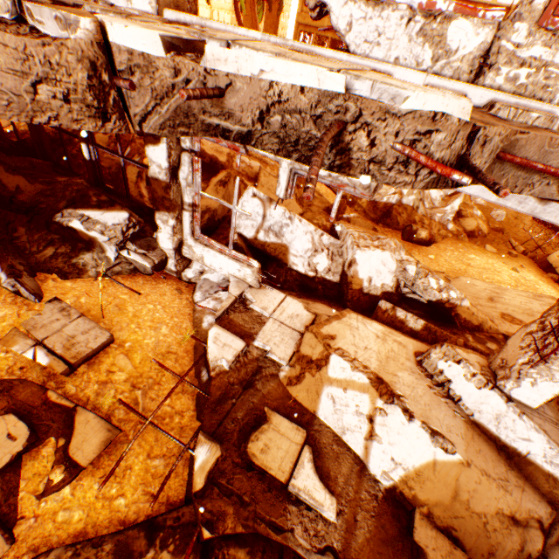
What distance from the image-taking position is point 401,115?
3.74ft

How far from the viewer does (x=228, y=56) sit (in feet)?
3.51

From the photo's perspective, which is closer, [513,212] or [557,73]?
[557,73]

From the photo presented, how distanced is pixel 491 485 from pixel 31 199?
22.7ft

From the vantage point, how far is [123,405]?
3291mm

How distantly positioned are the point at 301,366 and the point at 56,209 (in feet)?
14.6

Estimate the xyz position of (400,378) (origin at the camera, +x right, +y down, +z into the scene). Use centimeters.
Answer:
(148, 122, 343)

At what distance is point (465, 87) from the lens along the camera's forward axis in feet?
6.59

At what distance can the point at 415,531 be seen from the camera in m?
2.47

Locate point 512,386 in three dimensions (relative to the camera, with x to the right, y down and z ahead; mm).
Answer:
(2490, 1145, 2990)

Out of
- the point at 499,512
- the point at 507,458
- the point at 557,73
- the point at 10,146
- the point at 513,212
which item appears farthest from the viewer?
the point at 513,212

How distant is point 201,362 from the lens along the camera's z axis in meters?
4.00

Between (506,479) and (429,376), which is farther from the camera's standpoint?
(429,376)

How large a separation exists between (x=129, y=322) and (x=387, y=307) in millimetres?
4042

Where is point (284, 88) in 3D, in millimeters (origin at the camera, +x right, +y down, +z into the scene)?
(19, -761, 1115)

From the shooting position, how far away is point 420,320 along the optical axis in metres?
4.51

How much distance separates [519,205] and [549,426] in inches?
92.0

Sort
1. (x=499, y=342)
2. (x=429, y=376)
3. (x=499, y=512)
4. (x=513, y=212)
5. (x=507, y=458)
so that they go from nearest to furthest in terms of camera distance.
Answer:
(x=499, y=512)
(x=507, y=458)
(x=429, y=376)
(x=499, y=342)
(x=513, y=212)

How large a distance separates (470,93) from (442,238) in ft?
28.8

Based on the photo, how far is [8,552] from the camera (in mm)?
2324

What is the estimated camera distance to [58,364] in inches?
124

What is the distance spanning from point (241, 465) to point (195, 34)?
10.6 feet

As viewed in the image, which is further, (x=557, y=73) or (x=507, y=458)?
(x=507, y=458)
